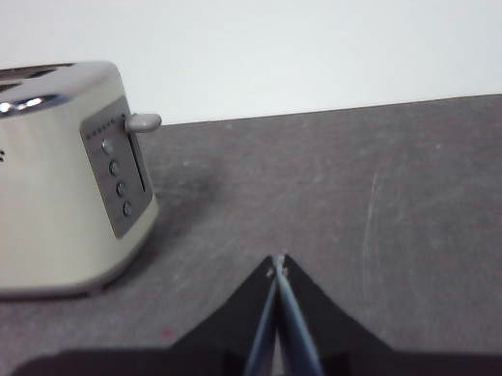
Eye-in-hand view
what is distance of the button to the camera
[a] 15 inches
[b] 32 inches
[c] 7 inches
[a] 15 inches
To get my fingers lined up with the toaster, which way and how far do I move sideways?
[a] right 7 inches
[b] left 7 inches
[b] left 7 inches
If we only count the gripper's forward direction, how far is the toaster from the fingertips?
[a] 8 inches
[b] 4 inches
[a] 8 inches
